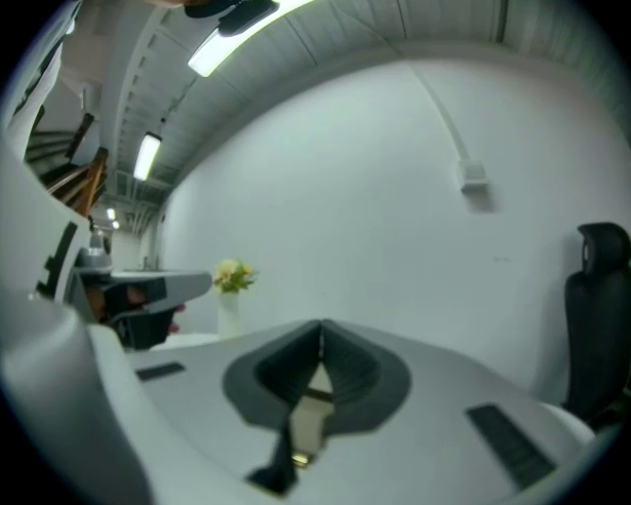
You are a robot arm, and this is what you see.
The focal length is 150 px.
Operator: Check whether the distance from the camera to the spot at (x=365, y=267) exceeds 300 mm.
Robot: yes
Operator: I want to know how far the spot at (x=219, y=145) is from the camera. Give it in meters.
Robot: 1.218 m
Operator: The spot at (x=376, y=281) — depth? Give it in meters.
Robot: 0.464 m
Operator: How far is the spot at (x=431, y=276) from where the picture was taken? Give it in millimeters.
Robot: 385 mm
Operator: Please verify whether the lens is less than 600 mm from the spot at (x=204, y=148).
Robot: no
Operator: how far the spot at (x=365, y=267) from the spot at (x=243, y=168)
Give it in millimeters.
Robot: 968 mm
